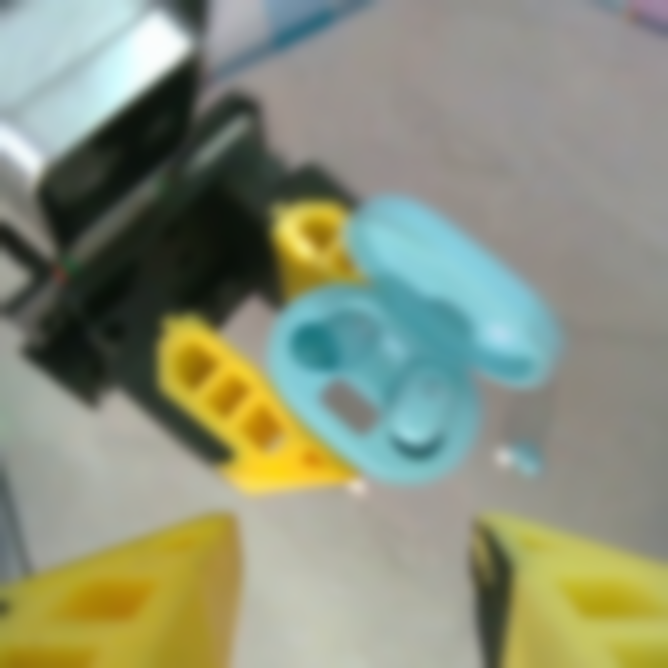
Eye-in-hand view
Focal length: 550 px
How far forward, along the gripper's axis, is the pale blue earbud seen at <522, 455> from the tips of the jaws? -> Counting only the direction the gripper points, the pale blue earbud seen at <522, 455> is ahead of the jaw tips by 20.3 cm.
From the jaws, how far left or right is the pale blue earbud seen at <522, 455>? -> With respect to the gripper tips, the lateral displacement of the pale blue earbud seen at <522, 455> is 10.6 cm to the right.
